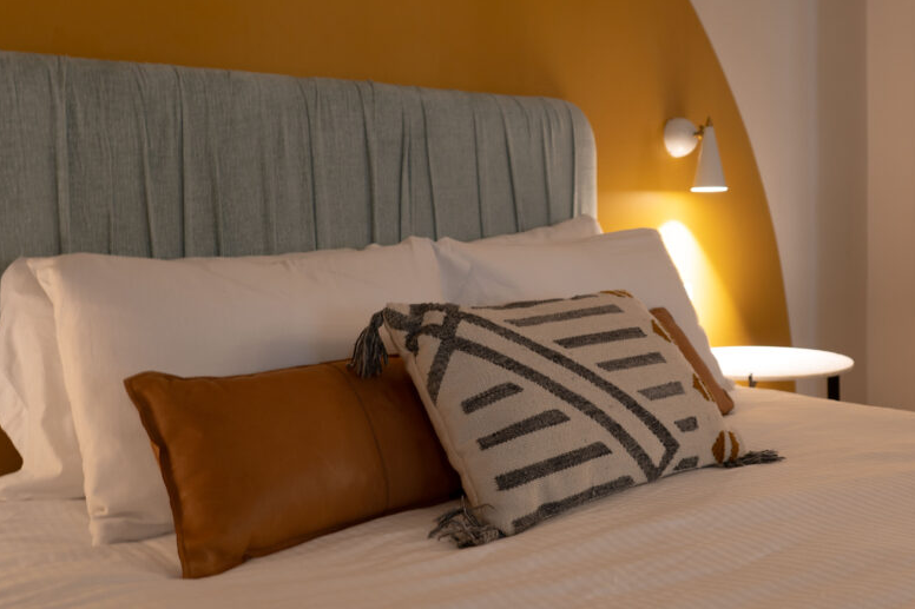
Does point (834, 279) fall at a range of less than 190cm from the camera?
Nope
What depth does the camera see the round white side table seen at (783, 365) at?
Around 270cm
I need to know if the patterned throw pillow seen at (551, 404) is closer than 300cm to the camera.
Yep
